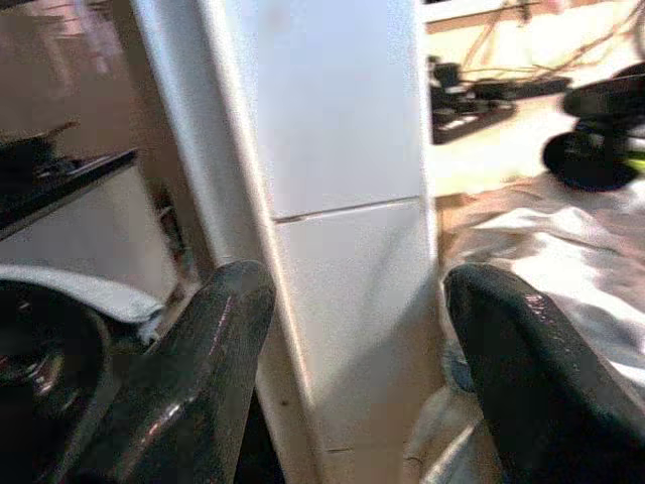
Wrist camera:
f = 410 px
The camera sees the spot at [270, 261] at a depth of 34.6 centimeters.
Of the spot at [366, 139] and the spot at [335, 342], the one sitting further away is the spot at [335, 342].
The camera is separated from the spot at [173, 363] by 6.2 centimeters.
